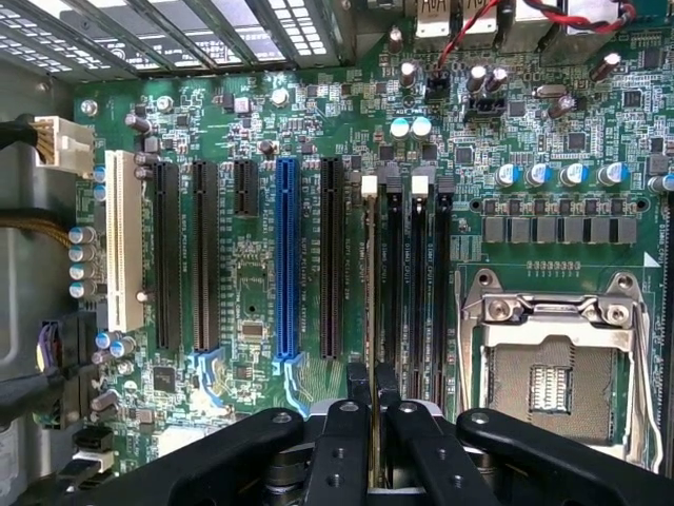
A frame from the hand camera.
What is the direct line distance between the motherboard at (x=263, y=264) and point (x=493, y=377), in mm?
Best guess: 116 mm.
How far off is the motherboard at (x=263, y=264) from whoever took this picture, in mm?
The camera is 198 mm from the motherboard at (x=263, y=264).
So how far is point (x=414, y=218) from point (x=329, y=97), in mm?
Close to 68 mm.
